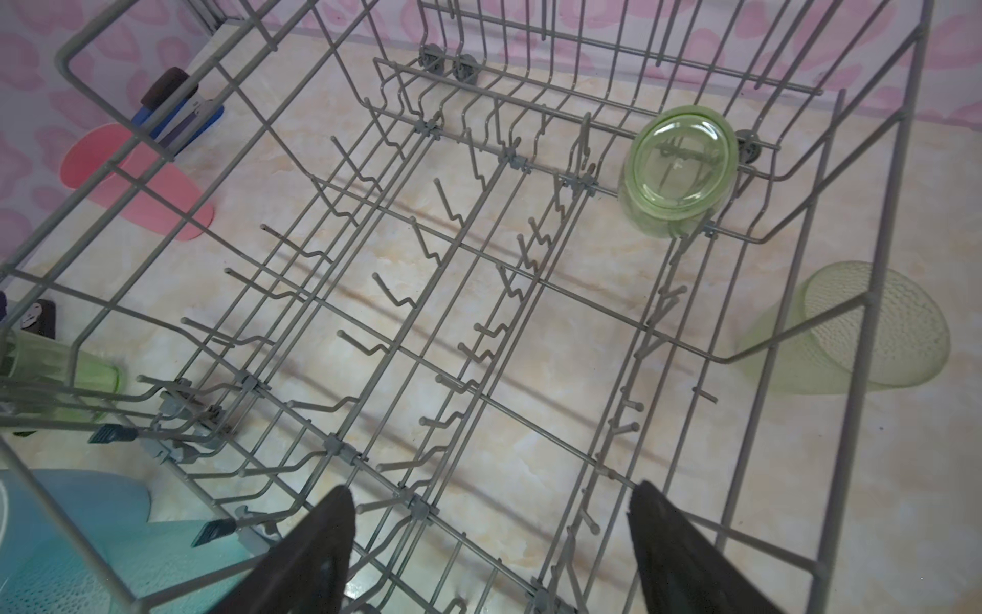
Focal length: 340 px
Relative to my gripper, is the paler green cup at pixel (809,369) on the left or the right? right
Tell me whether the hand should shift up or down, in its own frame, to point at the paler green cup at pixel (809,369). down
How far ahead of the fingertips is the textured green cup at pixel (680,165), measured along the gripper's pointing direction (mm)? 177
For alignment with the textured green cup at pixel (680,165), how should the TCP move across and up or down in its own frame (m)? 0.128 to the right, 0.066 up
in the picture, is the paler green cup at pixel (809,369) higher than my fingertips yes
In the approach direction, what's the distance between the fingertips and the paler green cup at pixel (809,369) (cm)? 11.9
